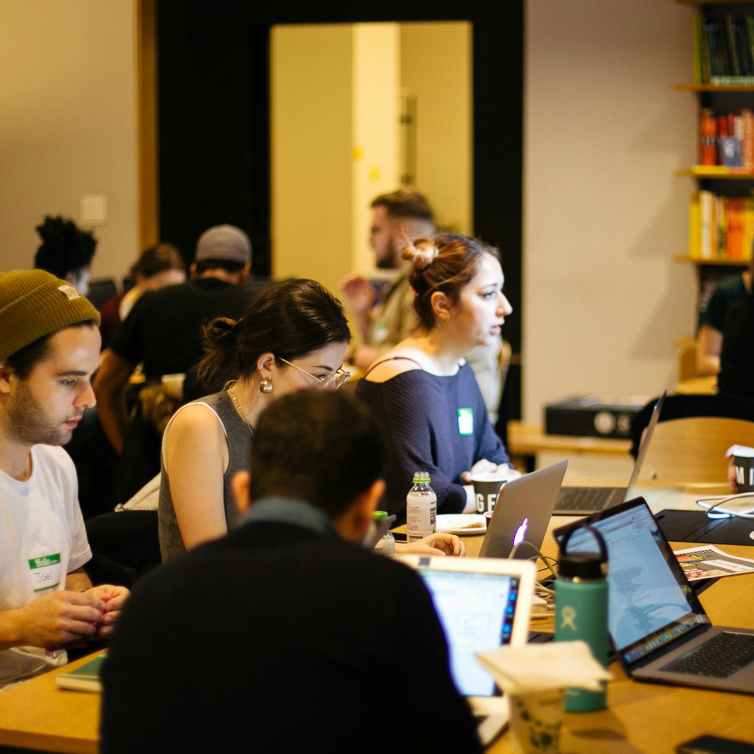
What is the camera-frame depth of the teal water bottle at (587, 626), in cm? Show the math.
Opposite edges: (582, 551), (582, 711)
Physical span parallel to the image plane ≈ 21.7 cm
Span in the image = 711 - 551 = 160 px
Focal length ≈ 1210 px
Distance = focal length × physical span / span in the image = 1210 × 21.7 / 160 = 164.1 cm
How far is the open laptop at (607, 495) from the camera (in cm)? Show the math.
Opposite edges: (554, 507), (663, 406)
Physical span parallel to the image plane ≈ 38.9 cm
Span in the image = √((663 - 554)² + (507 - 406)²) = 149 px
Distance = focal length × physical span / span in the image = 1210 × 38.9 / 149 = 315.9 cm
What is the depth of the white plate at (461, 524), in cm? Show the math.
Opposite edges: (436, 524), (486, 524)
Physical span parallel to the image plane ≈ 11.6 cm
Span in the image = 486 - 436 = 50 px
Distance = focal length × physical span / span in the image = 1210 × 11.6 / 50 = 280.7 cm
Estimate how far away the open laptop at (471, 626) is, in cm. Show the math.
Opposite edges: (401, 554), (488, 745)
Physical span parallel to the image plane ≈ 29.0 cm
Span in the image = √((488 - 401)² + (745 - 554)²) = 210 px
Distance = focal length × physical span / span in the image = 1210 × 29.0 / 210 = 167.1 cm
